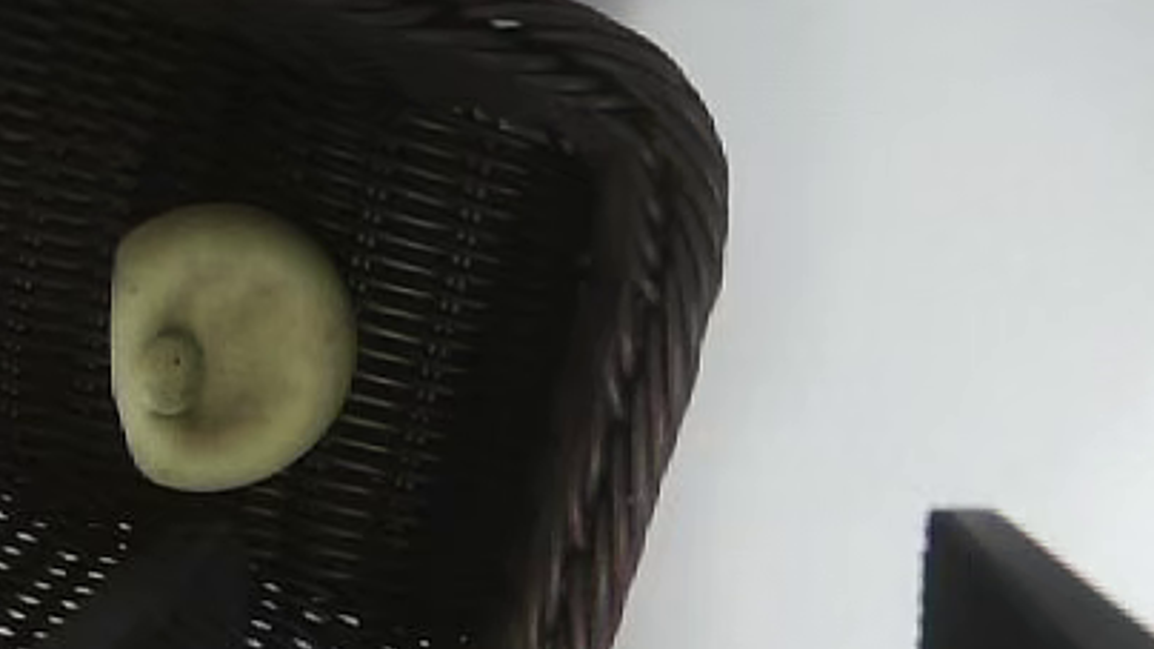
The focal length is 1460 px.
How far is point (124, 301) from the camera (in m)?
0.314
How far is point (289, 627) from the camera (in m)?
0.327
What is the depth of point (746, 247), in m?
0.321
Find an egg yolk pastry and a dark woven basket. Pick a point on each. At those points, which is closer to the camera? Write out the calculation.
Egg yolk pastry: at (227, 347), depth: about 31.3 cm
Dark woven basket: at (632, 310), depth: about 21.8 cm
Depths: 21.8 < 31.3
Closer to the camera: dark woven basket
